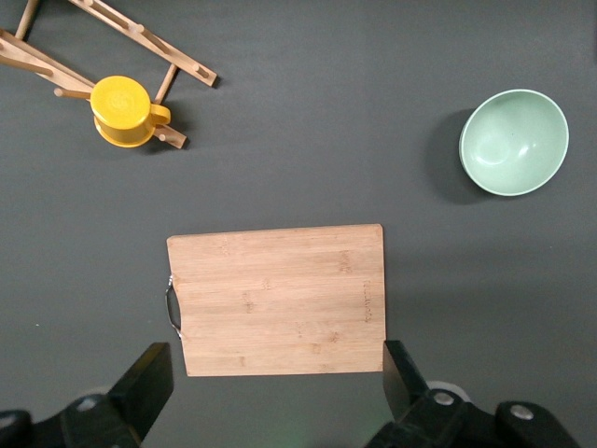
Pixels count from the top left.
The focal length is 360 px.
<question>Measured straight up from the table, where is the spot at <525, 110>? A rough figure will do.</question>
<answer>3 cm</answer>
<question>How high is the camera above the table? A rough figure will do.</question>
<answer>54 cm</answer>
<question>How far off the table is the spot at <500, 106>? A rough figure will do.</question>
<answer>2 cm</answer>
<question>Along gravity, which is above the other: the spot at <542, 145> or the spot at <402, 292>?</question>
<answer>the spot at <542, 145></answer>
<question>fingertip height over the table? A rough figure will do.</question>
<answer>39 cm</answer>
